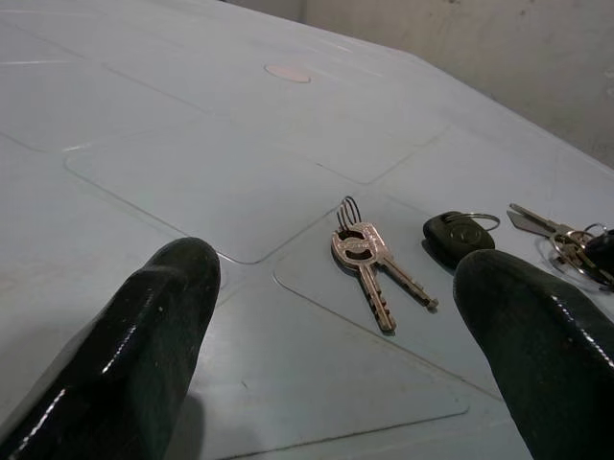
distance from camera to pixel (366,287) ... 172mm
estimated 3D distance, pixel (585,264) to pixel (425,118) ... 252mm
farther one between pixel (224,434) and pixel (536,434) ... pixel (224,434)
Distance (pixel (31,307), pixel (536,434)) ... 140mm
pixel (499,20) depth ... 846mm
sensor-to-pixel (585,264) distance ... 244mm
